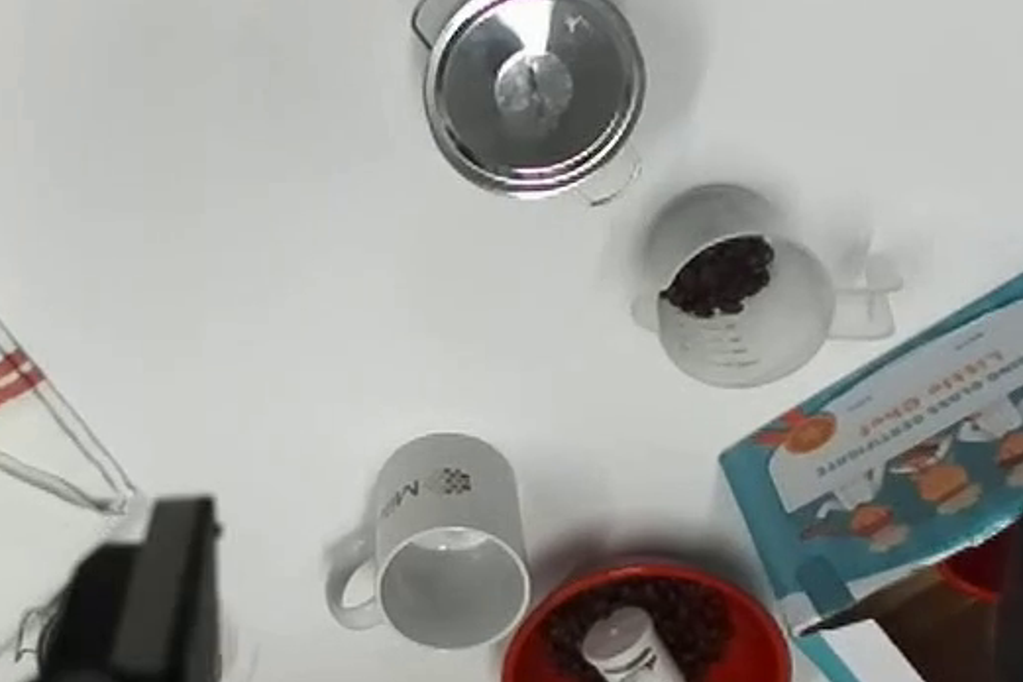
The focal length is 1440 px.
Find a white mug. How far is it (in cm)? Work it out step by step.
Location: (440, 541)
Endpoints: (416, 641), (466, 435)
Span in pixels = sqrt((466 - 416)^2 + (641 - 435)^2) = 212 px
Real span: about 12.0 cm
Distance from the camera = focal length * real span / span in pixels = 1440 * 12.0 / 212 = 81.5 cm
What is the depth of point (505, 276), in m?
0.79
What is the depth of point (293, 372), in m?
0.82
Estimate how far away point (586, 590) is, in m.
0.86
